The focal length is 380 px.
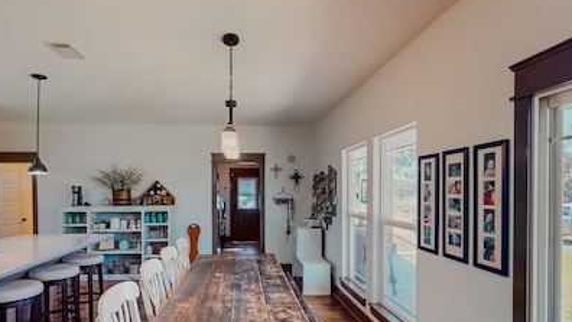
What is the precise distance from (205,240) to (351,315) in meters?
2.92

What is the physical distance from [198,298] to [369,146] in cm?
244

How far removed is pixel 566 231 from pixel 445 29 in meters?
1.42

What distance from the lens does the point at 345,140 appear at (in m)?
4.80

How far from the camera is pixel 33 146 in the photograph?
234 inches

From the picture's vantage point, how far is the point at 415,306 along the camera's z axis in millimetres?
3106

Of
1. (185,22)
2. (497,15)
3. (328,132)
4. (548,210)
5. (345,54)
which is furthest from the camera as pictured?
(328,132)

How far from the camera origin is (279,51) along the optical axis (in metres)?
3.12

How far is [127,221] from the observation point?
19.2 ft

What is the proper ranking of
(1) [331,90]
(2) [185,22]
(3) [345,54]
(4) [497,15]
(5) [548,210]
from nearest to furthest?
(5) [548,210], (4) [497,15], (2) [185,22], (3) [345,54], (1) [331,90]

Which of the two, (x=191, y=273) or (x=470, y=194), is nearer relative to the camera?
(x=470, y=194)

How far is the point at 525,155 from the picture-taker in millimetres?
1832

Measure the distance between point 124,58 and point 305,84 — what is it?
70.5 inches

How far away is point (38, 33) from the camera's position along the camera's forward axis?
8.84ft

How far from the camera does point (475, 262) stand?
216 cm

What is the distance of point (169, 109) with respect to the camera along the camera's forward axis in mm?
5094

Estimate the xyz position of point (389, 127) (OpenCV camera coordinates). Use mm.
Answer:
(893, -275, 3483)

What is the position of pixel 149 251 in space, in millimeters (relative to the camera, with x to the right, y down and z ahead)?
(-2195, 1464, 5839)

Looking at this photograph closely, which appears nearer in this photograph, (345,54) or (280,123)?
(345,54)

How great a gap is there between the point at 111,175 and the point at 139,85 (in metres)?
2.55

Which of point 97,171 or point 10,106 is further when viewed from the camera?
point 97,171

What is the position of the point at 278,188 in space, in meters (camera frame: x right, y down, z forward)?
(-0.16, 0.49, 6.48)

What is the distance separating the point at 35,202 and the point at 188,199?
248cm
